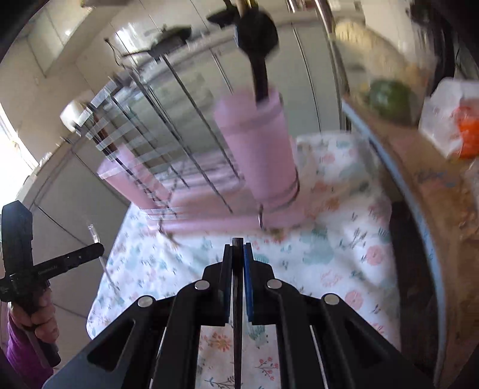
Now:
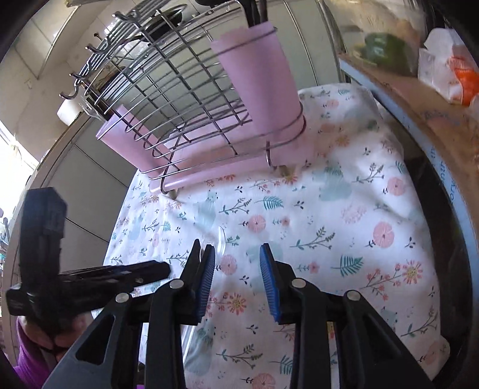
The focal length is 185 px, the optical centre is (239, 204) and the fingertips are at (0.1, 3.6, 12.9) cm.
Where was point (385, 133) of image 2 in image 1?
[375, 196]
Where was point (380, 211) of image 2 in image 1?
[354, 279]
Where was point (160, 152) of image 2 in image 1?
[159, 198]
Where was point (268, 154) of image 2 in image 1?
[260, 217]
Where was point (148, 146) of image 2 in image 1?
[147, 192]
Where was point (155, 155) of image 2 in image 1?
[154, 200]
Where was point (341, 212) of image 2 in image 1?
[320, 276]
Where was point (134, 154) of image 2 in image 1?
[134, 193]
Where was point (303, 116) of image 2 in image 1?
[298, 182]
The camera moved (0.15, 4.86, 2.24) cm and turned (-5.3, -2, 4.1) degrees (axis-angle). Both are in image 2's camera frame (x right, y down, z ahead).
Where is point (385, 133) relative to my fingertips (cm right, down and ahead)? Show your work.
Same point in image 1: (375, 196)
Lens distortion: too large to triangulate
Depth by eye ≈ 16.2 cm
Right of the camera ≈ 18.1 cm
Down from the camera ≈ -8.8 cm
From the fingertips = (right, down, depth) − fingertips = (18.1, -8.8, 16.2) − (0.1, 3.6, 12.9) = (18.0, -12.4, 3.3) cm
Between the fingers? no
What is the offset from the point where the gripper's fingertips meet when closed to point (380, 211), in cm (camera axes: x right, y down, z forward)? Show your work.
Same point in image 1: (354, 279)
Lens distortion: too large to triangulate
Depth by eye ≈ 13.5 cm
Right of the camera ≈ 13.2 cm
Down from the camera ≈ 0.7 cm
From the fingertips = (right, down, depth) − fingertips = (13.2, 0.7, 13.5) − (0.1, 3.6, 12.9) = (13.1, -2.9, 0.6) cm
Between the fingers? no
